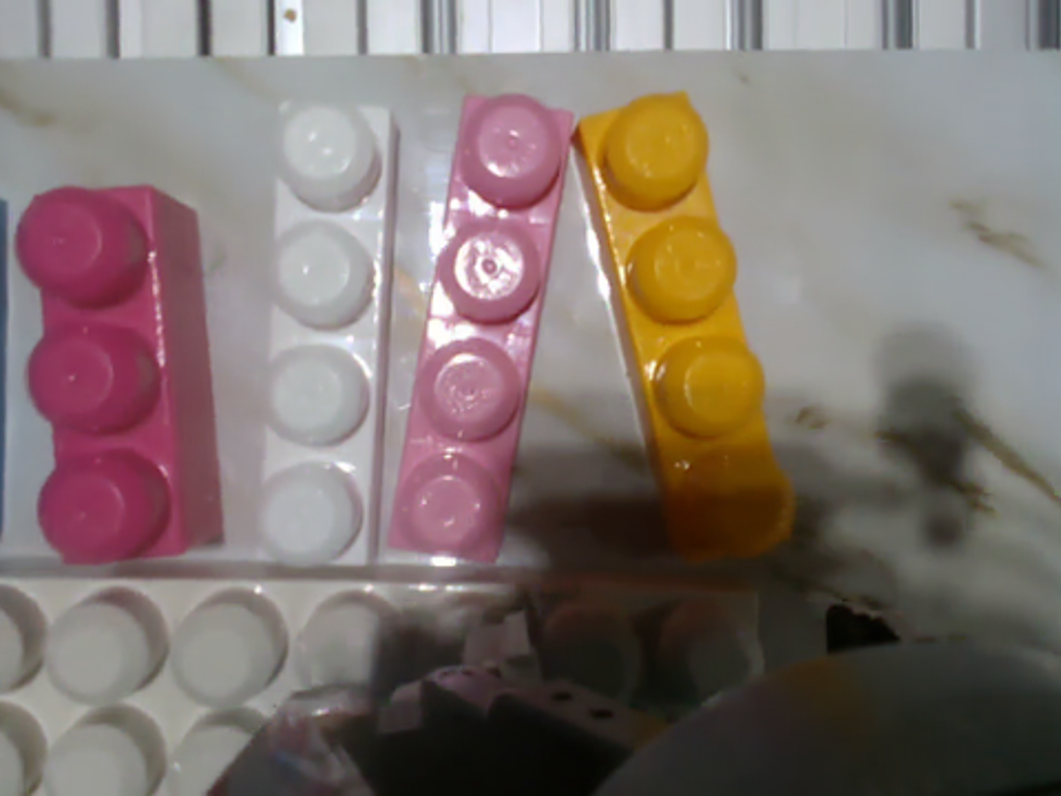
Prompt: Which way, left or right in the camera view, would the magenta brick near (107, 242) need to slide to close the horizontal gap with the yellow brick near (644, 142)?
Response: Right.

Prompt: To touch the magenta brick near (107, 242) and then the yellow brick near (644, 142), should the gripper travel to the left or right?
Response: Right.

